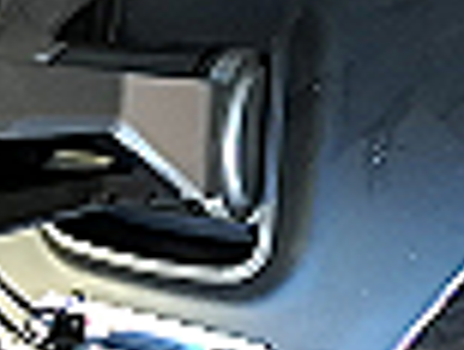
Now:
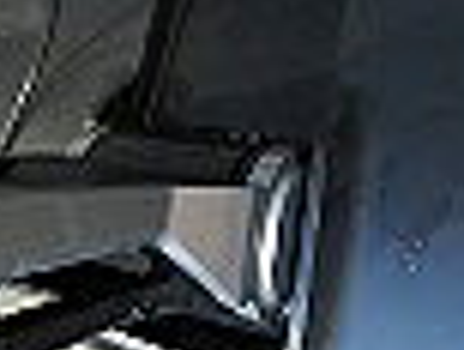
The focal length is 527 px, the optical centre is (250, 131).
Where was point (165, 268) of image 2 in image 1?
[127, 160]
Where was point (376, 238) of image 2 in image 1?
[341, 135]
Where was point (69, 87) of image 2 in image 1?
[28, 12]
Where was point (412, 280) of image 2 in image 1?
[378, 172]
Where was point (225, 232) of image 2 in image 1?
[185, 124]
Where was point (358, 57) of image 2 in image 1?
out of view
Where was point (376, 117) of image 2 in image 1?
[338, 15]
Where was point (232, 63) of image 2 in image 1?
out of view
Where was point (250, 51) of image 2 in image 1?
out of view
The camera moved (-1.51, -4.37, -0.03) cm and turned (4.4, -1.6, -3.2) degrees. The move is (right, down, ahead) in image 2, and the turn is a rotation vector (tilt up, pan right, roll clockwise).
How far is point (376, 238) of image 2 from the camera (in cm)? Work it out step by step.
In image 1: (341, 135)
Lens distortion: small
With the camera's turn undone = (341, 135) rotated by (-4.4, 1.6, 3.2) degrees = (355, 181)
Shift in y = 181 - 238 = -57 px
Pixels from centre = 181 - 131 = 50 px
Depth = (focal length * move down - pixels from centre * move ahead) / shift = (527 * (-4.37) - 50 * (-0.03)) / (-57) = (-2302.99 - (-1.5)) / (-57) = -2301.49 / (-57) = 40.4 cm
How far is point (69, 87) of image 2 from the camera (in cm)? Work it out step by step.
In image 1: (28, 12)
Lens distortion: small
With the camera's turn undone = (28, 12) rotated by (-4.4, 1.6, 3.2) degrees = (54, 44)
Shift in y = 44 - 87 = -43 px
Pixels from centre = 44 - 131 = -87 px
Depth = (focal length * move down - pixels from centre * move ahead) / shift = (527 * (-4.37) - (-87) * (-0.03)) / (-43) = (-2302.99 - 2.61) / (-43) = -2305.6 / (-43) = 53.6 cm
